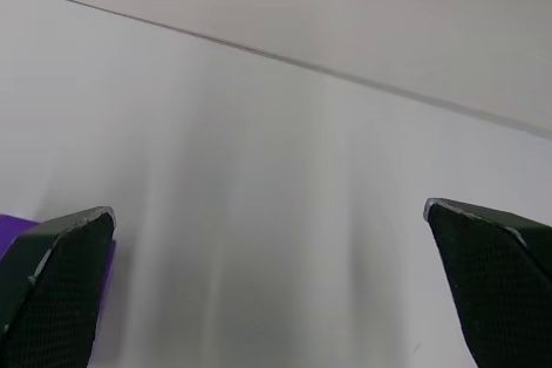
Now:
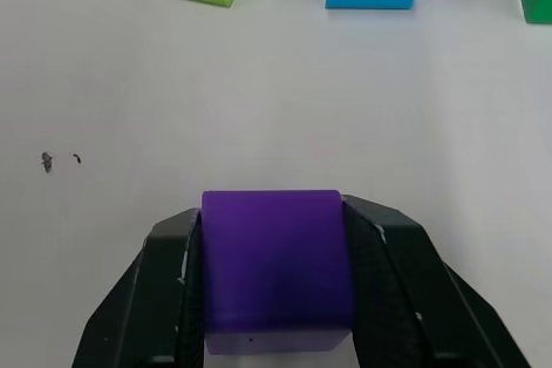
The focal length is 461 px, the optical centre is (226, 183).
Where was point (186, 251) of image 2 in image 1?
on the gripper
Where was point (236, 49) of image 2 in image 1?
out of view
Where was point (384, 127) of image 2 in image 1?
out of view
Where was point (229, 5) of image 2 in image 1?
out of view
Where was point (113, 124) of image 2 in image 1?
out of view
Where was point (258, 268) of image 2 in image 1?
moved
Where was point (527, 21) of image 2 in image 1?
out of view
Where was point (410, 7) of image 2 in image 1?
out of view
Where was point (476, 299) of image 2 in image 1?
on the gripper
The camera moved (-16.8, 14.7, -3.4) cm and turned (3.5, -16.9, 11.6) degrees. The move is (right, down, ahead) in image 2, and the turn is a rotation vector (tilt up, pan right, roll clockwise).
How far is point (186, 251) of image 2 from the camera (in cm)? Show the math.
In image 1: it moves with the camera, so can't triangulate
Depth: about 7.3 cm
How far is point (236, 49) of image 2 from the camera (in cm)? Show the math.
In image 1: out of view, so can't triangulate
Depth: about 15.4 cm
